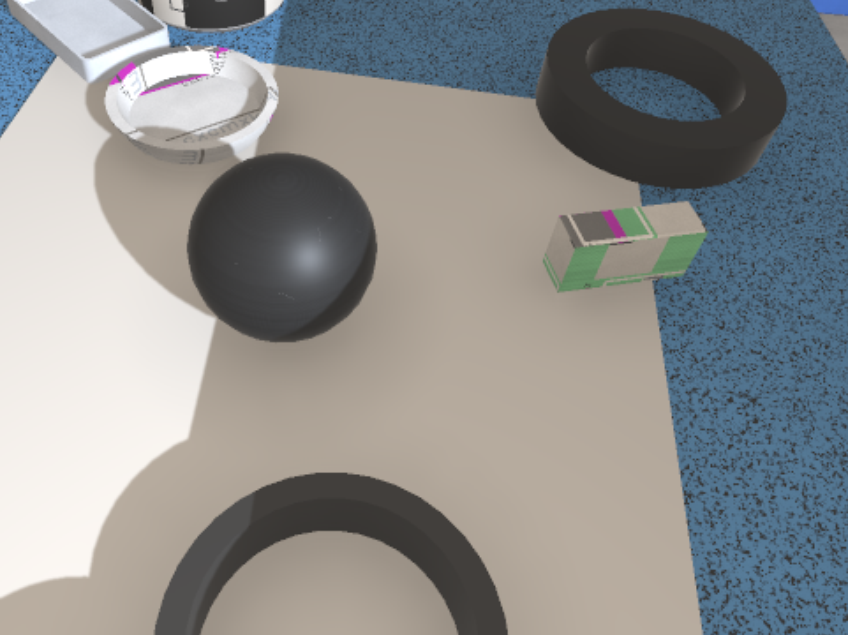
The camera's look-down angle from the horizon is 52 deg.
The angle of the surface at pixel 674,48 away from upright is 0 deg.
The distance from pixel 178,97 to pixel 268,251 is 16.5 cm.
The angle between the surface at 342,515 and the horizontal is 90 deg.
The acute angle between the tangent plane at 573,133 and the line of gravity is 0 deg.
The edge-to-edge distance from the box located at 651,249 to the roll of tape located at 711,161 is 3.9 cm.
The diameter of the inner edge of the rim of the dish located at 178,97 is 7.0 cm.
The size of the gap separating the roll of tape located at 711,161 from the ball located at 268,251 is 13.1 cm.
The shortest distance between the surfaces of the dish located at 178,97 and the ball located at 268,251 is 5.2 cm.
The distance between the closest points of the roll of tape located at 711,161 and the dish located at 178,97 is 13.0 cm.
